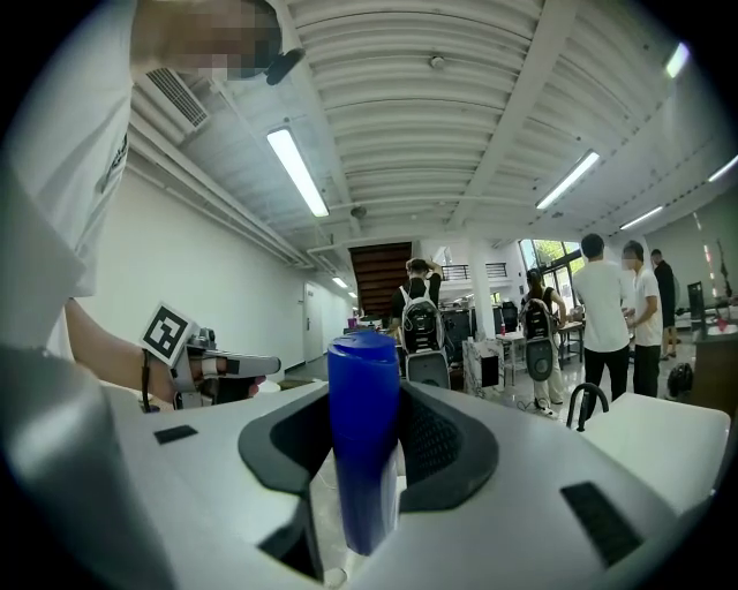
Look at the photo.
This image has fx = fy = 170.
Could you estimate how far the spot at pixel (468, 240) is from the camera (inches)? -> 109.2 in
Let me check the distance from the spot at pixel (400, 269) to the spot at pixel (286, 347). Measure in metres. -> 2.833 m
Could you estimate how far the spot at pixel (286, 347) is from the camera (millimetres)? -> 3161 mm
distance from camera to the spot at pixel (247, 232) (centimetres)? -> 214.3 cm
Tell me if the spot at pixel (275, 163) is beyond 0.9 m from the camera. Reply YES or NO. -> YES
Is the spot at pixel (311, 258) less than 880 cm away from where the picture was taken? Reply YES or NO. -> YES
